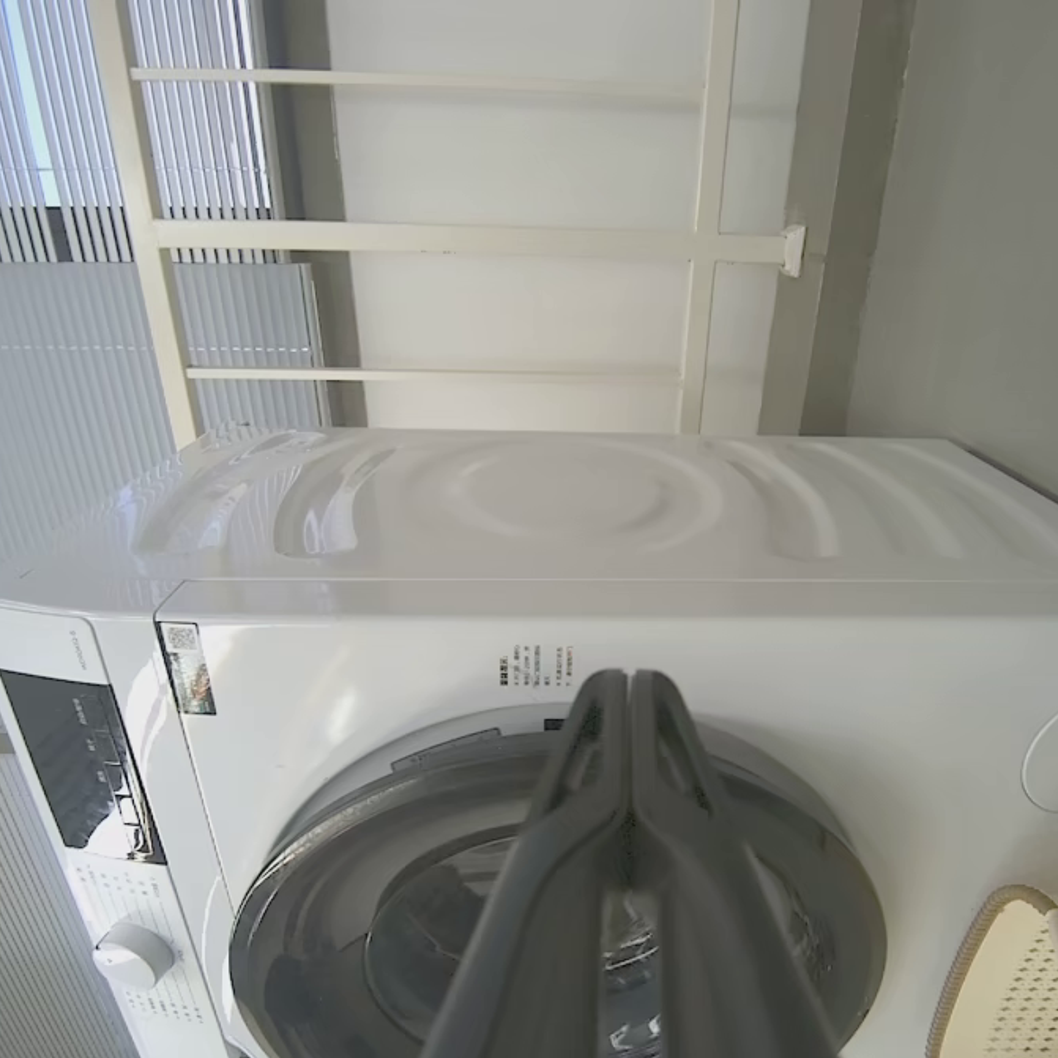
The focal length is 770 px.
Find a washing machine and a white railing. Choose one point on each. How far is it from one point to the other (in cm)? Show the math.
Washing machine: pixel (295, 648), depth ≈ 44.8 cm
White railing: pixel (702, 246), depth ≈ 108.6 cm
Difference in the image plane ≈ 59.1 cm
Depth difference = 108.6 − 44.8 = 63.8 cm
Total distance = √(difference in the image plane² + depth difference²) = √(59.1² + 63.8²) = 87.0 cm
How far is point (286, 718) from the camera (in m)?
0.468
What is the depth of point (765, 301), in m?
1.179
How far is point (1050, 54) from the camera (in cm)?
67.6
